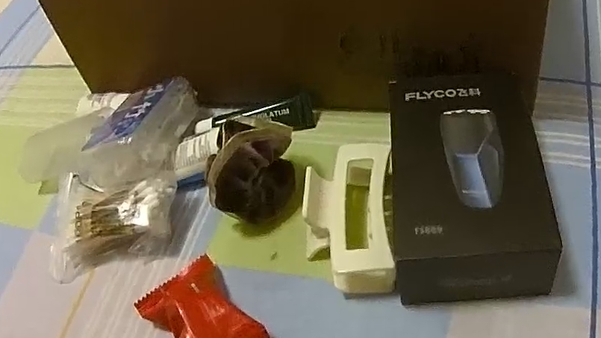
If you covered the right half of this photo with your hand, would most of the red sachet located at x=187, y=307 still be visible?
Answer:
yes
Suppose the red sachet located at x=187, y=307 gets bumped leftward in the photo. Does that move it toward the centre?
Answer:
no
